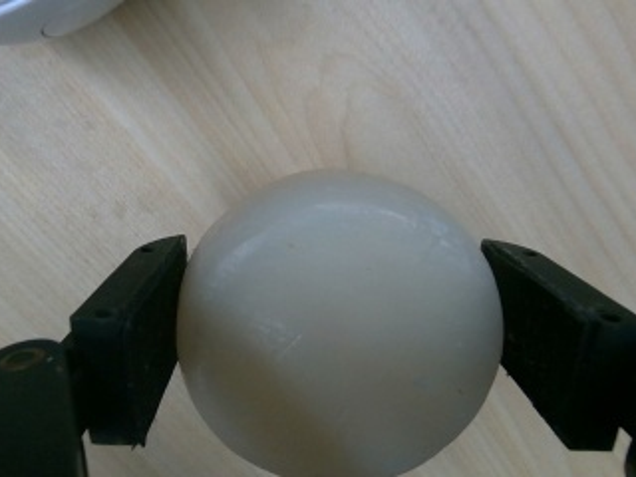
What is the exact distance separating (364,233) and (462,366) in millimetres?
31

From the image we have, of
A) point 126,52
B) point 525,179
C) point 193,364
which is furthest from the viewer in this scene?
point 525,179

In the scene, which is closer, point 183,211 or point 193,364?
point 193,364

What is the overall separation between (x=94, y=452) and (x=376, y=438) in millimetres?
138

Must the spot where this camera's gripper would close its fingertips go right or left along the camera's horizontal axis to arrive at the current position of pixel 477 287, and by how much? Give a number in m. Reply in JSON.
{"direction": "right", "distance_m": 0.027}

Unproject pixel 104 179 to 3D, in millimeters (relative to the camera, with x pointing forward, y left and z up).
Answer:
(142, 73, 20)

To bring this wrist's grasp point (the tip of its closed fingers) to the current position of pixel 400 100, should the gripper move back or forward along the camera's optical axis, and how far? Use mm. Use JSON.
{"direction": "forward", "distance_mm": 37}

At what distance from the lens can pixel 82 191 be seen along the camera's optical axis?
0.466 feet

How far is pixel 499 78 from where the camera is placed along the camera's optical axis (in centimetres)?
15.3

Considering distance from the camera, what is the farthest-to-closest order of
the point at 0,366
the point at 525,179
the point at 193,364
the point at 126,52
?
1. the point at 525,179
2. the point at 126,52
3. the point at 193,364
4. the point at 0,366

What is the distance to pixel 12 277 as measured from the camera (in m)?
0.145

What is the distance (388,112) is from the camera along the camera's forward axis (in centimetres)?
15.0

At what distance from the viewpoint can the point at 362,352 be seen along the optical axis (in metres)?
0.078

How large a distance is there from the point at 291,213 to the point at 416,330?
31 millimetres

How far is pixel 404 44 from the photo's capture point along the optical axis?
5.76 inches

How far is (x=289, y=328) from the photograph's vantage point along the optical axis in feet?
0.252

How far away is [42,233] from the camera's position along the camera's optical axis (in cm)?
14.3

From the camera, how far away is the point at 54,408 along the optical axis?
5.3 cm

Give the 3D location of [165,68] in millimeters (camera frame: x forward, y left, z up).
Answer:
(138, 50, 55)

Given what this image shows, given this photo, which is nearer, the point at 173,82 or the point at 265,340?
the point at 265,340

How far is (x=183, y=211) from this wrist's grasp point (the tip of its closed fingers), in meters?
0.063

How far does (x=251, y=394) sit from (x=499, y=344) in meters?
0.049

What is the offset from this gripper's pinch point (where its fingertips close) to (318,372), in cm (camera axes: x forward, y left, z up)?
(-3.4, 0.2, -1.8)

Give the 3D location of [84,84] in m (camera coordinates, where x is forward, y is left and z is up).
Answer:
(0.135, 0.076, 0.050)

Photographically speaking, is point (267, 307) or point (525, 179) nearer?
point (267, 307)

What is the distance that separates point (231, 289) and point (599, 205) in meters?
0.155

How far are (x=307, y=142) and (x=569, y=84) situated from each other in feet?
0.313
